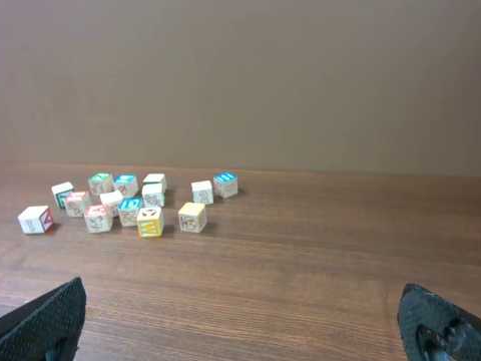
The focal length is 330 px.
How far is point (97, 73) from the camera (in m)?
0.627
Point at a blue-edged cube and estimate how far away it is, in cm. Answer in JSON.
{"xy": [226, 186], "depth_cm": 53.8}
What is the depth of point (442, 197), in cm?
50.9
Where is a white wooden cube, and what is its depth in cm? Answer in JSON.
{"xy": [99, 219], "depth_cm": 46.3}
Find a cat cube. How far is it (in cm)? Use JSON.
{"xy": [35, 219], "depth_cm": 46.1}
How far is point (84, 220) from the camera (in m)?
0.503
